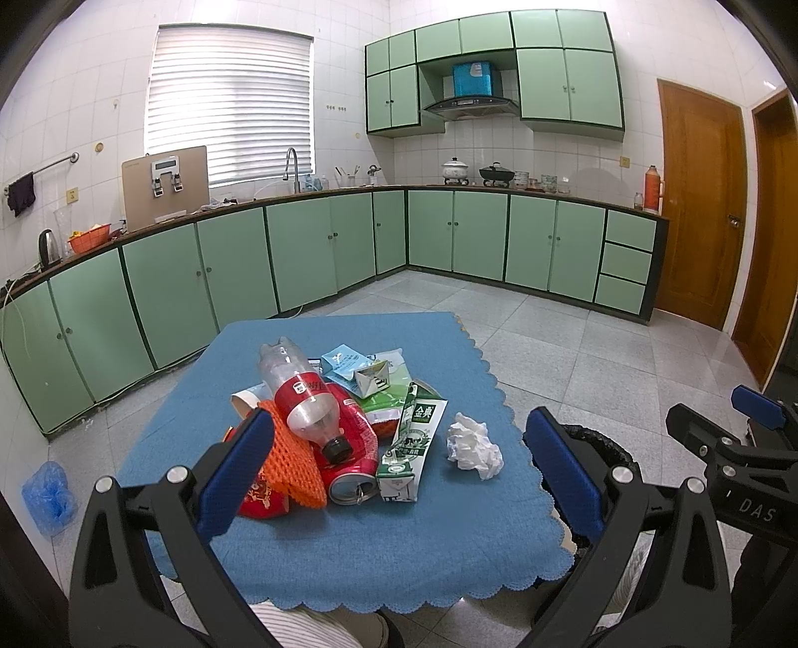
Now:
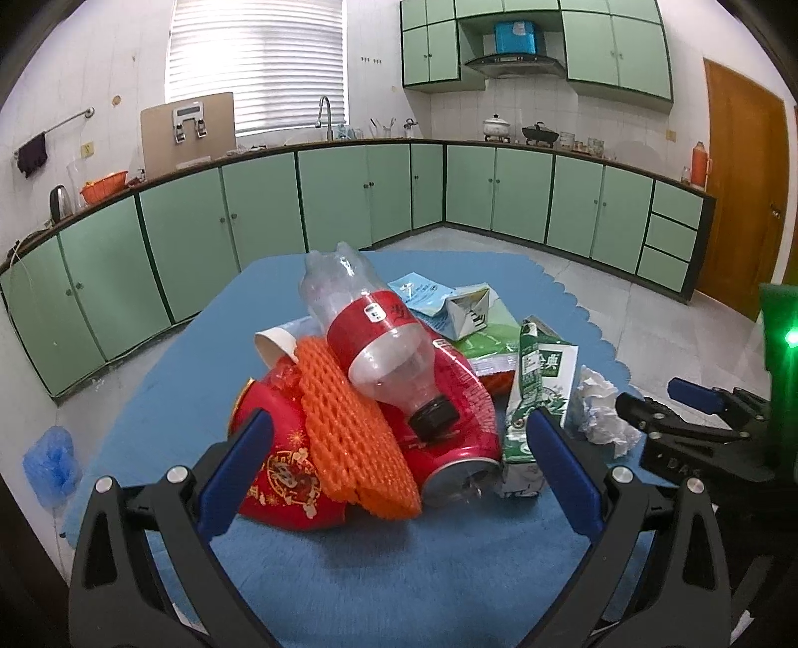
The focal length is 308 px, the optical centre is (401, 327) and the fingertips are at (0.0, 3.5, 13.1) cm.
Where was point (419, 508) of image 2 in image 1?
[325, 502]
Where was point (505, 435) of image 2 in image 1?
[381, 461]
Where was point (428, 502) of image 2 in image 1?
[338, 501]
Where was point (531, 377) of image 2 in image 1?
[405, 424]
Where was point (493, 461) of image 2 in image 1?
[370, 476]
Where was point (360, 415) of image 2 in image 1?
[292, 447]
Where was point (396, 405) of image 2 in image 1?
[315, 441]
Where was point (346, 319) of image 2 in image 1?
[284, 390]
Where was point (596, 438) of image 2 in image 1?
[460, 465]
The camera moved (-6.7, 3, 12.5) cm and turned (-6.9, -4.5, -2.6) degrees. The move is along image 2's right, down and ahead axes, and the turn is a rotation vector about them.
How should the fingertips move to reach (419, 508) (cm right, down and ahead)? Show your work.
In image 1: (325, 502)
Lens distortion: too large to triangulate
Estimated depth ≈ 14.6 cm
Right of the camera ≈ 1.0 cm
Down from the camera ≈ 9.8 cm
Offset = (right, down, depth) - fingertips = (1.0, 9.8, 14.6) - (0.0, 3.5, 13.1) = (1.0, 6.3, 1.5) cm
Is that point where the fingertips would close? no
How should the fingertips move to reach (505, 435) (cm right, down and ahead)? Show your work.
In image 1: (381, 461)
Lens distortion: too large to triangulate
Estimated depth ≈ 17.5 cm
Right of the camera ≈ 6.5 cm
Down from the camera ≈ 6.7 cm
Offset = (right, down, depth) - fingertips = (6.5, 6.7, 17.5) - (0.0, 3.5, 13.1) = (6.5, 3.2, 4.4) cm
Is that point where the fingertips would close? no
